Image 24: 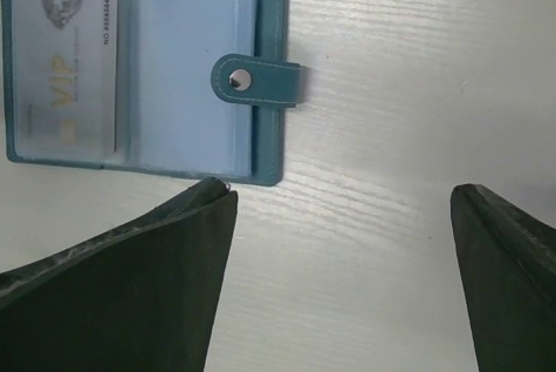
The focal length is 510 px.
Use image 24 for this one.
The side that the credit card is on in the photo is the left.
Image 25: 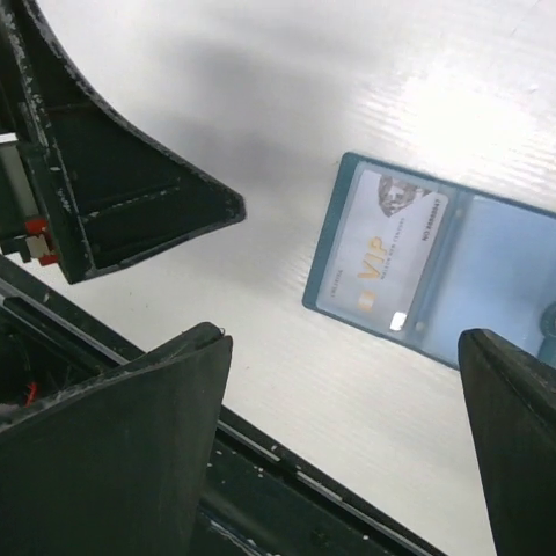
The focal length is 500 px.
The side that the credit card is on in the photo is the right.
